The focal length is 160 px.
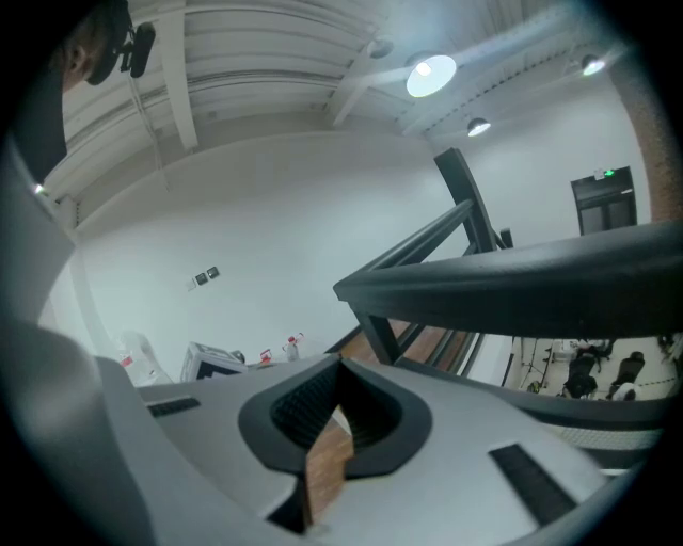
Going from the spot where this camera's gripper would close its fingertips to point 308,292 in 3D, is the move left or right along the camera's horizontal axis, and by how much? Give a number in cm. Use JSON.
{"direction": "left", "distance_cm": 34.1}

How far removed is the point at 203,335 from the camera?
3.885ft

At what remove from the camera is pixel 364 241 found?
212.2 centimetres

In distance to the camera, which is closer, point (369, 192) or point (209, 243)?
point (209, 243)

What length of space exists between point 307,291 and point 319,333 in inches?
19.45

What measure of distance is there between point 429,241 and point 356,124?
3111 millimetres

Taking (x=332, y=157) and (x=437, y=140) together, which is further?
(x=437, y=140)

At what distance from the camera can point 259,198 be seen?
1514 millimetres

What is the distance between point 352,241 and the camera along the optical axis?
2.03 m

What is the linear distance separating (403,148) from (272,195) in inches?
122.63

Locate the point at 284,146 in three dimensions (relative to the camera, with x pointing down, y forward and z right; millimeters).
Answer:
(-1549, 1650, -703)

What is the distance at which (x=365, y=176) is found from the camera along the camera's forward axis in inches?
88.38

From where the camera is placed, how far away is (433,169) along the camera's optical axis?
11.378 feet

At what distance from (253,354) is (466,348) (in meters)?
1.73

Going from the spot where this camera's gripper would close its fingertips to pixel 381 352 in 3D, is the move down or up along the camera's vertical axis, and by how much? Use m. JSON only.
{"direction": "down", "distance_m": 0.140}

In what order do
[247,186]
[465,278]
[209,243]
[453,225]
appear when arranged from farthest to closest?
[247,186]
[209,243]
[453,225]
[465,278]

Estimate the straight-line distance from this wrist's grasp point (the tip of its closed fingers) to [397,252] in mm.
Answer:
354

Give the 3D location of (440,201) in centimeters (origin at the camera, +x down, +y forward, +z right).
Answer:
(-169.8, 336.0, 239.2)

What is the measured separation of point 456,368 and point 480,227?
85.5cm

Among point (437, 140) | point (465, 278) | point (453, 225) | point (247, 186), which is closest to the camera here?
point (465, 278)

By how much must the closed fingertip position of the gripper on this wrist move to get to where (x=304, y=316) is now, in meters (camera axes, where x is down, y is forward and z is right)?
(0.432, 1.572, -0.385)

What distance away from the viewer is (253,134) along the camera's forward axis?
142.9cm

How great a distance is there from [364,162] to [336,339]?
261.1 centimetres

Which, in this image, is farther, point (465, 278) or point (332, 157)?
point (332, 157)

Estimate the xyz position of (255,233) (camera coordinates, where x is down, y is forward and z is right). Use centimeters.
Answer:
(-38.4, 148.6, -85.6)

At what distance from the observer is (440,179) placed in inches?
139.68

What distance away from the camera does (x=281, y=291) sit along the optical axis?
1.58 meters
